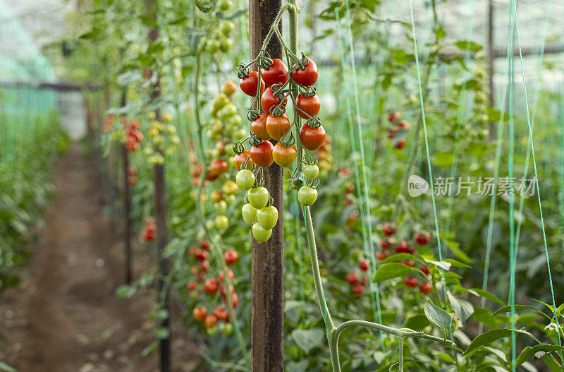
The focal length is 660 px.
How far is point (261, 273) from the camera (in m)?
1.044
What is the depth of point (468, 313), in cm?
110.6
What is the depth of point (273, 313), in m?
1.053
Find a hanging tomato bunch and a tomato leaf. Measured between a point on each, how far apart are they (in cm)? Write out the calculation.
Hanging tomato bunch: at (278, 135), depth: about 88.5 cm
Tomato leaf: at (493, 338), depth: about 98.6 cm
Offset in the image plane: about 43.7 cm
Depth offset = 98.6 - 88.5 = 10.1 cm
Straight-line distance = sqrt(offset in the image plane^2 + depth offset^2) = sqrt(43.7^2 + 10.1^2) = 44.9 cm
